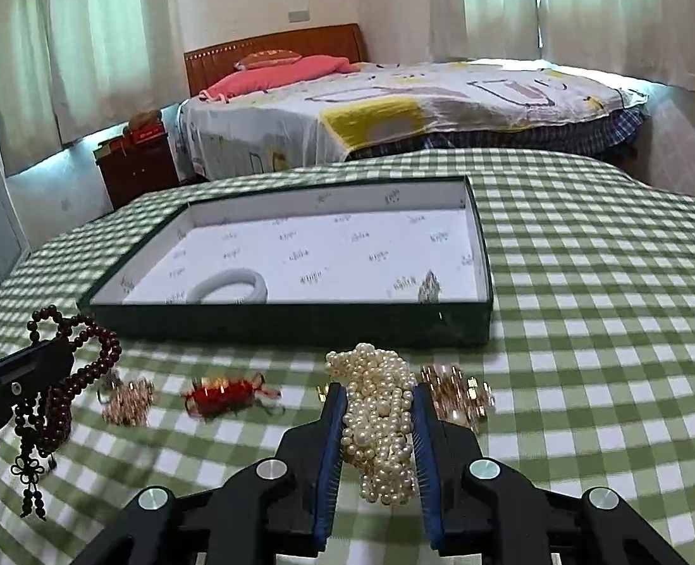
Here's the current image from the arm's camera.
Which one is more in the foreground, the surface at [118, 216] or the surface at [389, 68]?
The surface at [118, 216].
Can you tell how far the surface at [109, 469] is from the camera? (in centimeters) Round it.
18 centimetres.
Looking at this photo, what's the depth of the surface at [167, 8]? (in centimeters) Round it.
182 centimetres.
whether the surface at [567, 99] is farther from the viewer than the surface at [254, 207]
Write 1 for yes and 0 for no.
1
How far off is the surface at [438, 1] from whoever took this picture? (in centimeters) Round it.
180 centimetres.
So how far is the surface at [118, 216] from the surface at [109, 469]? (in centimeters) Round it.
55 centimetres.
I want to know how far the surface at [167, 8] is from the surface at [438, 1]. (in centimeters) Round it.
167 centimetres.
